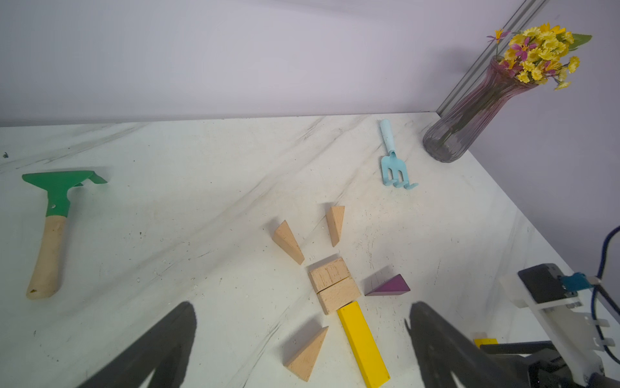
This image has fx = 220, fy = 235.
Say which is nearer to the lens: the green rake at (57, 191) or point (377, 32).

The green rake at (57, 191) is the nearer one.

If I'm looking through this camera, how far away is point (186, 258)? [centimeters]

That's 30.6 cm.

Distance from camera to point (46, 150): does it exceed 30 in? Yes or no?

no

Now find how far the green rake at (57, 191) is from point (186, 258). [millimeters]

My estimate is 176 mm.

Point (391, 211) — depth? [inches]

17.4 in from the camera.

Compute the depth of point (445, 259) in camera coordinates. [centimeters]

The camera is 41.2 cm from point (445, 259).

